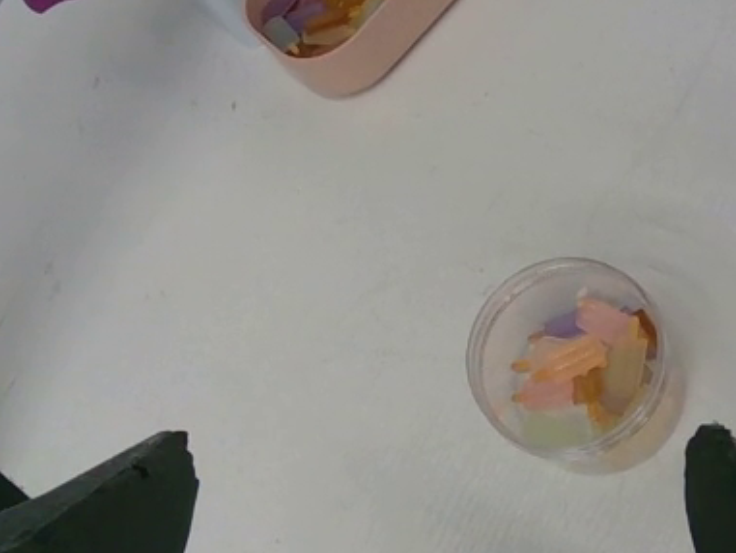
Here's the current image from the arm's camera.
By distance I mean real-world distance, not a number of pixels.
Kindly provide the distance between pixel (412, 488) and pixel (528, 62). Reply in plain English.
~9.5 inches

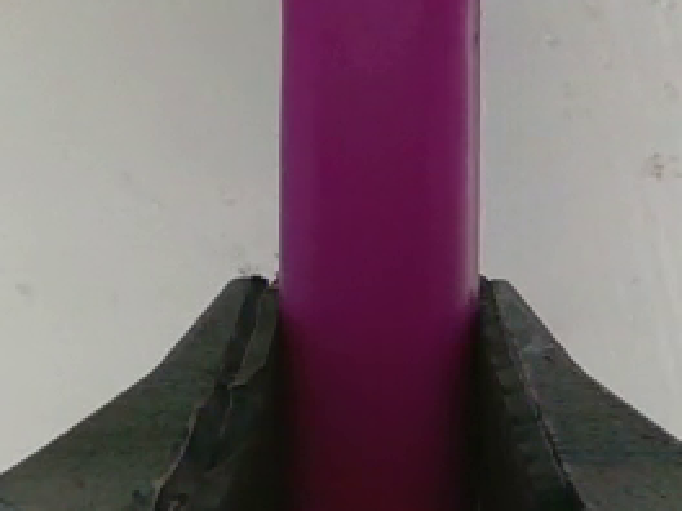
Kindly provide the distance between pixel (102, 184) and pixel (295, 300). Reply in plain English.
~6.4 inches

